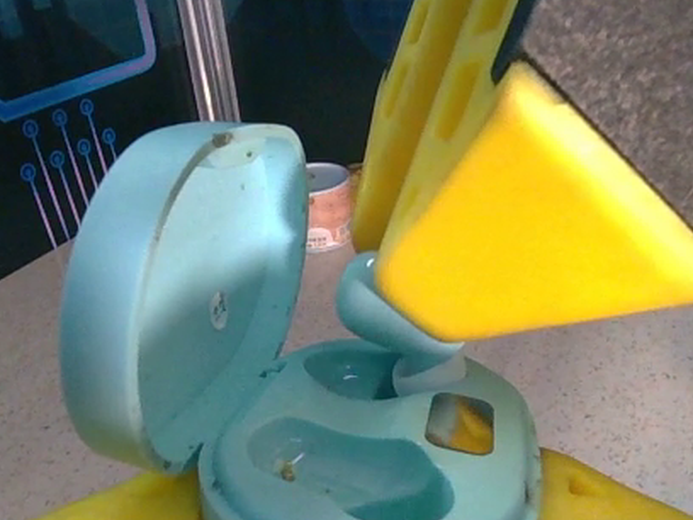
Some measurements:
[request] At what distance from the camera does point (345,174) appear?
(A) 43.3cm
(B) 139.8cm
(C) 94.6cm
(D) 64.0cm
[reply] D
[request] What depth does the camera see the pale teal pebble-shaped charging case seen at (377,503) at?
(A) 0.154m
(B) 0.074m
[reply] B
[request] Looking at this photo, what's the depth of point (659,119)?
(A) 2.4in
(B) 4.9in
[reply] A
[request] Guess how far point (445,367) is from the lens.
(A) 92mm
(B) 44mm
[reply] A
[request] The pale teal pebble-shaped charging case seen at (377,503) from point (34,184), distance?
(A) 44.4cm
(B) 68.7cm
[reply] B
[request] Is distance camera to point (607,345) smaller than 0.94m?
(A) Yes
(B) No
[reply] A
